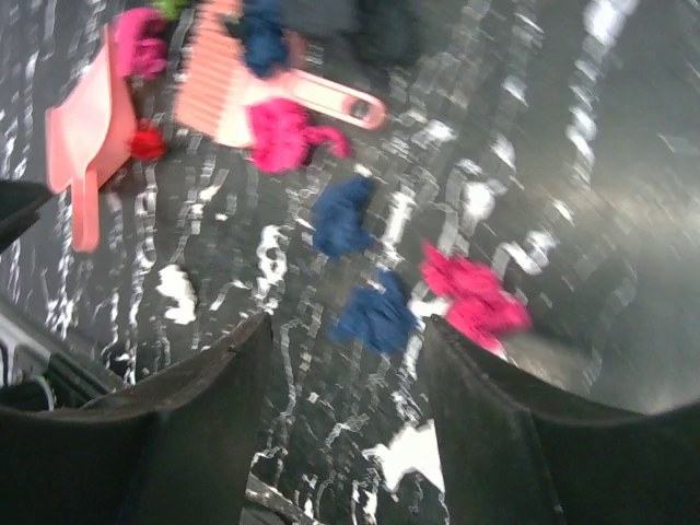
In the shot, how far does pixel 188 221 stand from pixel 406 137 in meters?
0.212

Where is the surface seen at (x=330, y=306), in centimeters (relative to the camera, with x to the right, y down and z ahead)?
(-1.4, 2.8, 30.3)

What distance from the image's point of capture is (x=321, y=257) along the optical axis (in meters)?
0.306

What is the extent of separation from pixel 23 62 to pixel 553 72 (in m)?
0.610

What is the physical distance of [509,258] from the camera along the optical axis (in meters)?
0.240

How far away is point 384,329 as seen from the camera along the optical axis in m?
0.264

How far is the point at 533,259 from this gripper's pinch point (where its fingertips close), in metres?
0.134

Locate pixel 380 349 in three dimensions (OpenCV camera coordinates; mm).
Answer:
(18, 52, 270)

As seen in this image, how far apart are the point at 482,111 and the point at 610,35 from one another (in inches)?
2.70

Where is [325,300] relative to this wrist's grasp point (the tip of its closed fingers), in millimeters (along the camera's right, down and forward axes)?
(-16, 4, 156)

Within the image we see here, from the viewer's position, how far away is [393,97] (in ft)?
0.896

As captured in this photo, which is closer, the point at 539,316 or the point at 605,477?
the point at 605,477

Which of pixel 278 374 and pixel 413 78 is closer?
pixel 413 78

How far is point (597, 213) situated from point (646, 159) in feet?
0.108

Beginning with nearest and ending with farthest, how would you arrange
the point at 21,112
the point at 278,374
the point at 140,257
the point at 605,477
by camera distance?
the point at 605,477, the point at 278,374, the point at 140,257, the point at 21,112

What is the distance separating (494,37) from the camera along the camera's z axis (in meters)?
0.240

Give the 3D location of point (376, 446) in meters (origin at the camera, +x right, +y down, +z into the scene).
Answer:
(0.018, 0.122, 0.289)

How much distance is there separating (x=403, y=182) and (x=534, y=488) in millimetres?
227

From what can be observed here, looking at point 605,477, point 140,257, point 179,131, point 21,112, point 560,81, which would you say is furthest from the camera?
point 21,112

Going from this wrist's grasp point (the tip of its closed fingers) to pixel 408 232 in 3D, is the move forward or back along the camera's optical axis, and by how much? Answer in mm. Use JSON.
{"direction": "forward", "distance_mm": 122}

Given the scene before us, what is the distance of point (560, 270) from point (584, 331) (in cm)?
3.4

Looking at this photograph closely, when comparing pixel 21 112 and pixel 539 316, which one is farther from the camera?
pixel 21 112

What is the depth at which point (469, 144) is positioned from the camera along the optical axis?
0.818 ft

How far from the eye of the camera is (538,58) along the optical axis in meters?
0.228

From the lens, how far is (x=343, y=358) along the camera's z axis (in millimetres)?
300

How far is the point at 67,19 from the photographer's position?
0.468 m

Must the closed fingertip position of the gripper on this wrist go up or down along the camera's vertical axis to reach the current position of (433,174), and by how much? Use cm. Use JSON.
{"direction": "up", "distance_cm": 7.6}
